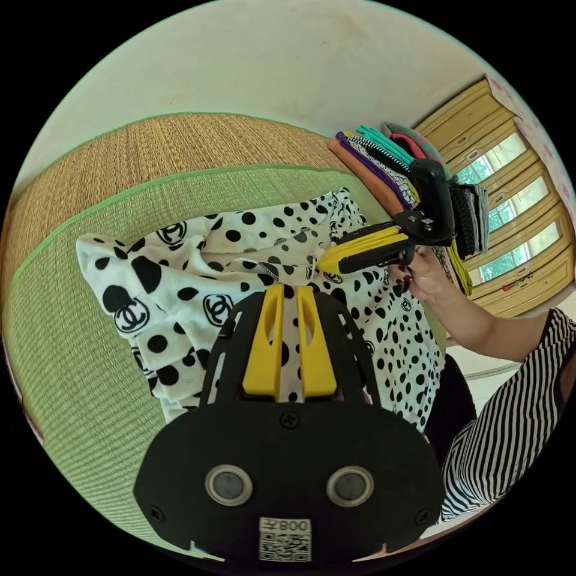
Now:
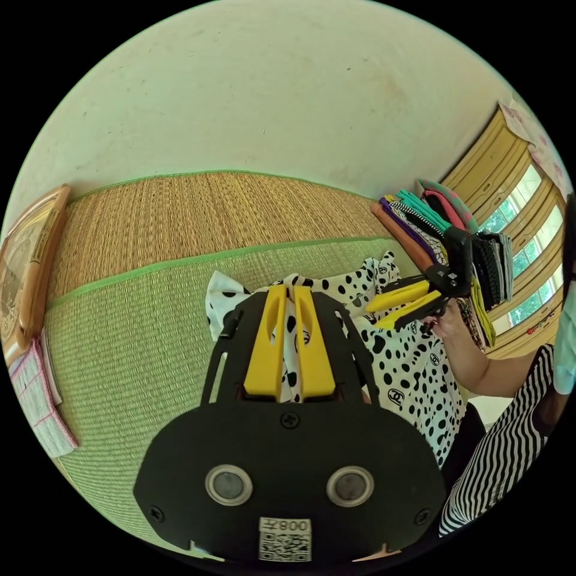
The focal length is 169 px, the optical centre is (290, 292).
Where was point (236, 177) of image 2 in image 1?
[158, 120]
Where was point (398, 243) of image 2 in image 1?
[357, 179]
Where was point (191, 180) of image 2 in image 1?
[111, 136]
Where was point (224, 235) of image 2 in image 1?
[128, 176]
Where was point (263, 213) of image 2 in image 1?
[181, 146]
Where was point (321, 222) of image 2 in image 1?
[255, 150]
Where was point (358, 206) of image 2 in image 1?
[311, 141]
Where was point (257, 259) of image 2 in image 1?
[159, 191]
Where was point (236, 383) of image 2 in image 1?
on the gripper
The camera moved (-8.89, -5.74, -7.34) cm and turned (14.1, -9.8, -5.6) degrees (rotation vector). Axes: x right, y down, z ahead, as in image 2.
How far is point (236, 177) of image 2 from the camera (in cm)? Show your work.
In image 1: (158, 120)
Lens distortion: too large to triangulate
Estimated depth ~ 44.4 cm
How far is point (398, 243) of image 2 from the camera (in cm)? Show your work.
In image 1: (357, 179)
Lens distortion: too large to triangulate
Estimated depth ~ 73.3 cm
